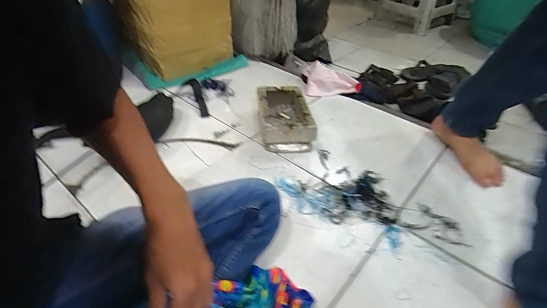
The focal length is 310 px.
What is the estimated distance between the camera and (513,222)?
0.614 metres

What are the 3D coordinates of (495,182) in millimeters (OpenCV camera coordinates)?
(518, 66, 729)

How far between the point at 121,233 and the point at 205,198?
12.1 cm

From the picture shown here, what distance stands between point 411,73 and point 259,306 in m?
1.171

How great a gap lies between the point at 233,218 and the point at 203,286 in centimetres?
12.5

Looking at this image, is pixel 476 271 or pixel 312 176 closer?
pixel 476 271

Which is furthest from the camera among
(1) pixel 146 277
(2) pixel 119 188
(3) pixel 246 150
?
(3) pixel 246 150

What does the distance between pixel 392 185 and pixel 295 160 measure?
0.752 ft

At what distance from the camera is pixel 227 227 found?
0.447 metres

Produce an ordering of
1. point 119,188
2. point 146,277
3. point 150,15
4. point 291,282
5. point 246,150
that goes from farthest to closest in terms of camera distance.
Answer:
1. point 150,15
2. point 246,150
3. point 119,188
4. point 291,282
5. point 146,277

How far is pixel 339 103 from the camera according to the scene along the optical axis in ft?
3.351

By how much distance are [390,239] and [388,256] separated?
0.036m

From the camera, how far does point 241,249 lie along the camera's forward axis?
467 mm

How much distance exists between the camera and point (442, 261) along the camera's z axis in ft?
1.855

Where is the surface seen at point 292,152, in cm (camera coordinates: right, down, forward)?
(4.7, -0.3, 77.3)

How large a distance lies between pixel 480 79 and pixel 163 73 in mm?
871

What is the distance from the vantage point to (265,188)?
531 millimetres

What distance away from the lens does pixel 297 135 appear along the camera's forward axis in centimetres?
72.4

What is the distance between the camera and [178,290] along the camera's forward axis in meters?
0.335

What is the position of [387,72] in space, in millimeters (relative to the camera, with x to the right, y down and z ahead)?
(472, -337, 1295)

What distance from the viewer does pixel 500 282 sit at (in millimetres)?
537

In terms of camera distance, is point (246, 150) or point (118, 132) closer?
point (118, 132)

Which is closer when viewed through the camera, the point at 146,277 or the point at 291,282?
the point at 146,277
